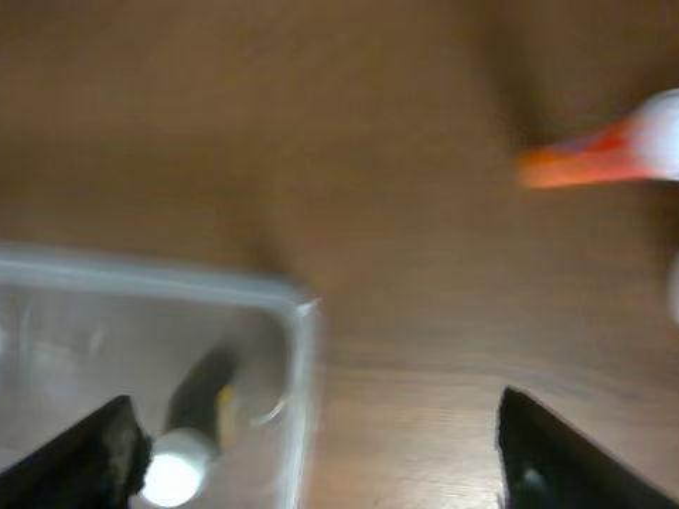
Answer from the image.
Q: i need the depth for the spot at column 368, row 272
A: 32.2 cm
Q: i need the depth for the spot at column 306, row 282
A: 32.3 cm
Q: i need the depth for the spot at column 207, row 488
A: 33.8 cm
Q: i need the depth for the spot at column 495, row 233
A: 32.0 cm
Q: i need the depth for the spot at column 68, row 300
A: 32.1 cm
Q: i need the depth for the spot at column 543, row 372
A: 33.1 cm
